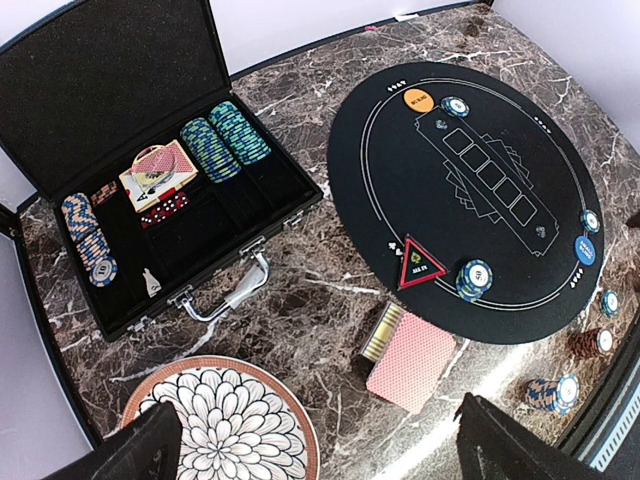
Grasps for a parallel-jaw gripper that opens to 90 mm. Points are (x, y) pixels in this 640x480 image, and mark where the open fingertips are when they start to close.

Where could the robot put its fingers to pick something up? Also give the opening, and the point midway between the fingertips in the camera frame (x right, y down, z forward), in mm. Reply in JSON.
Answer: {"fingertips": [[547, 421], [553, 367]], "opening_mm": 68, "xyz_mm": [291, 186, 318]}

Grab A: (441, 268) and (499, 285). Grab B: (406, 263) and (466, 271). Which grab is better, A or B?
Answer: A

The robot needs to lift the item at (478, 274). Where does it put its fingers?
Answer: [[460, 258], [483, 303]]

